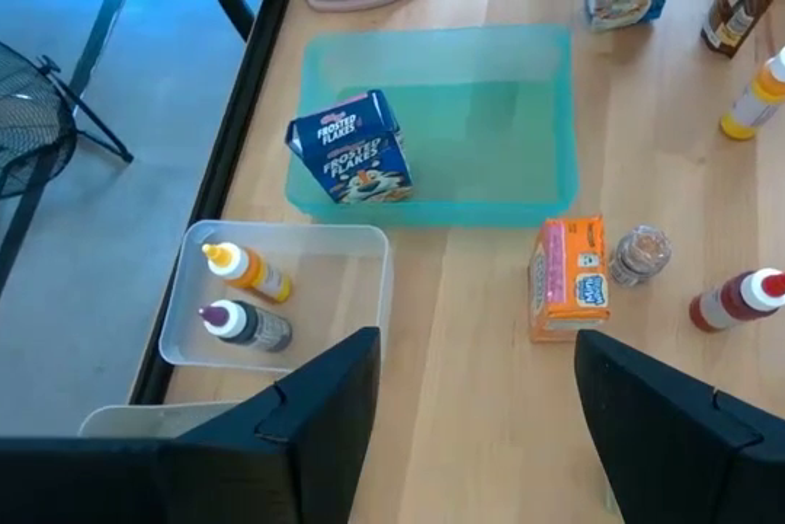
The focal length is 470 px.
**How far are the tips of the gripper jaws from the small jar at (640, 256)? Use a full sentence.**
The small jar at (640, 256) is located 30.8 centimeters from the end effector's fingertips.

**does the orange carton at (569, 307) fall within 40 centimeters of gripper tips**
yes

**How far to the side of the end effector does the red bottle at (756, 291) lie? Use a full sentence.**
The off-center distance of the red bottle at (756, 291) from the gripper centerline is 21.2 centimeters right.

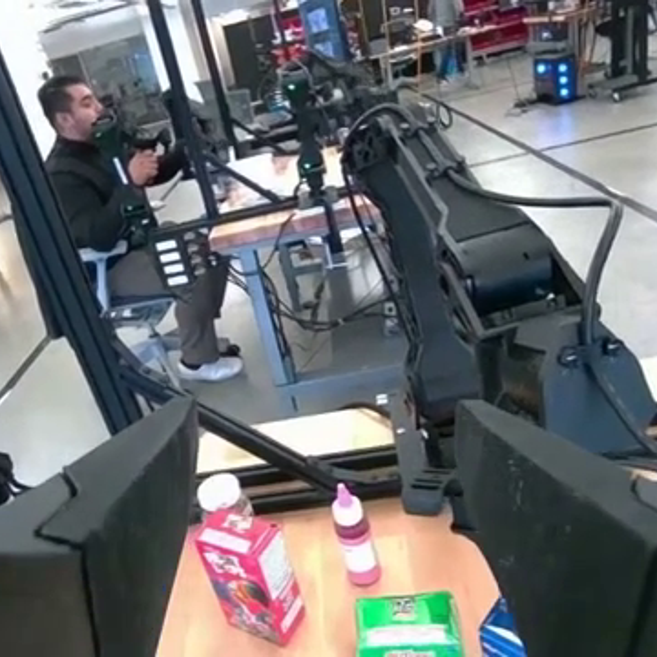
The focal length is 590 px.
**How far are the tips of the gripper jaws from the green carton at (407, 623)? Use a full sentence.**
The green carton at (407, 623) is located 37.3 centimeters from the end effector's fingertips.

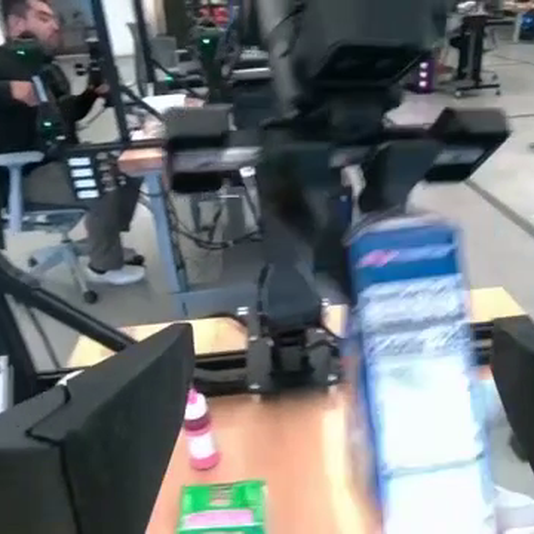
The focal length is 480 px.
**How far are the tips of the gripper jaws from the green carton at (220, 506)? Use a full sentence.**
The green carton at (220, 506) is located 34.4 centimeters from the end effector's fingertips.

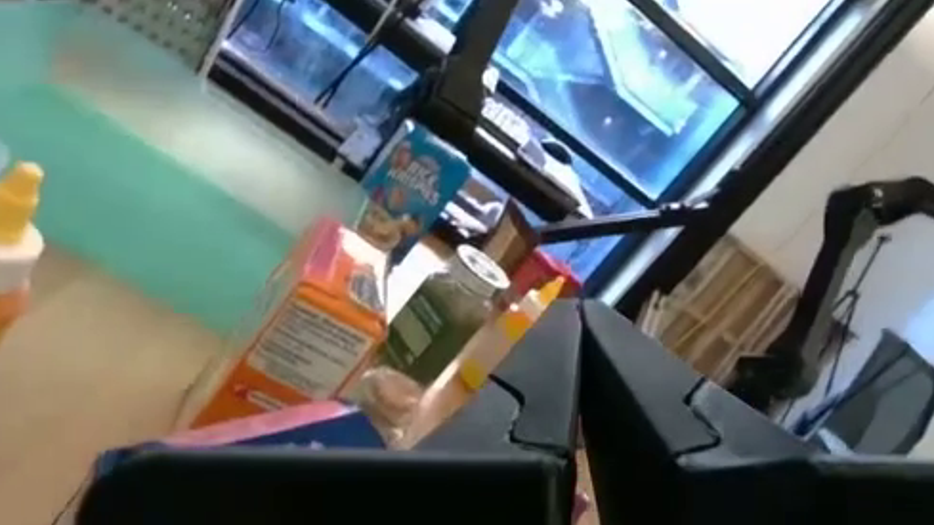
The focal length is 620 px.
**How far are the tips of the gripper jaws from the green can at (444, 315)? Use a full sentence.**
The green can at (444, 315) is located 32.4 centimeters from the end effector's fingertips.

